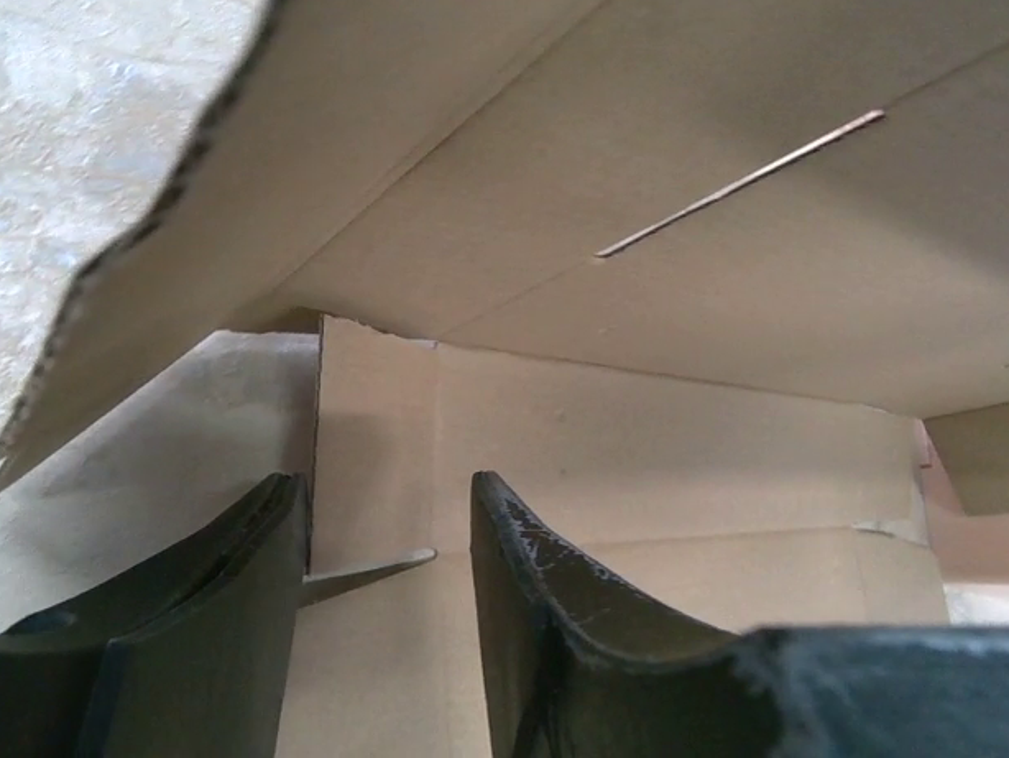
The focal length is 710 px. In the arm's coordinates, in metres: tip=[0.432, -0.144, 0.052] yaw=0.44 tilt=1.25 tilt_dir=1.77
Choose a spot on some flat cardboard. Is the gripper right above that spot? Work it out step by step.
Flat cardboard: pixel (700, 166)
Spot straight below the gripper: (305, 510)
Error right in the picture ≈ 0.017 m
Error up in the picture ≈ 0.045 m
Picture right, in the arm's axes = (cos(yaw), sin(yaw)) = (cos(0.44), sin(0.44)) = (0.905, 0.426)
Picture up, in the arm's axes = (-sin(yaw), cos(yaw)) = (-0.426, 0.905)
Move = error right · picture right + error up · picture up = 0.017 · (0.905, 0.426) + 0.045 · (-0.426, 0.905) = (-0.004, 0.048) m
Target = tip + move = (0.432, -0.144) + (-0.004, 0.048) = (0.428, -0.096) m
Distance to move = √((-0.004)² + 0.048²) = 0.048 m
Lined up (within 0.02 m)? 0.048 ≥ 0.02, so no
